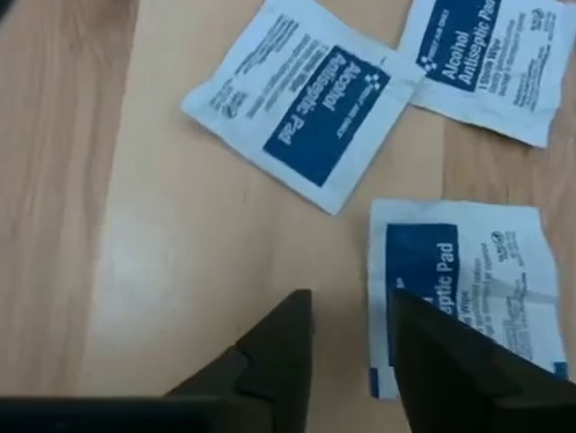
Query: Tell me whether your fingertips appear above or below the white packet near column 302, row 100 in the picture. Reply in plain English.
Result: In the picture, the fingertips are below the white packet near column 302, row 100.
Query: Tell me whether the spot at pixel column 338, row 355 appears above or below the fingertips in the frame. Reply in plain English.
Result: The spot at pixel column 338, row 355 appears below the fingertips in the frame.
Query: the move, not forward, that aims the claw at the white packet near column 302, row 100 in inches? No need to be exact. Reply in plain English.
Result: In the plane at right angles to the fingers, the tool must move to align with the white packet near column 302, row 100 by 1 inch to the left and 2 inches up.
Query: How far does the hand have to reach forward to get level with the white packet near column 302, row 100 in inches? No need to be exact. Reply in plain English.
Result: Along the tool axis, the white packet near column 302, row 100 sits beyond the tool tip by 1 inch.
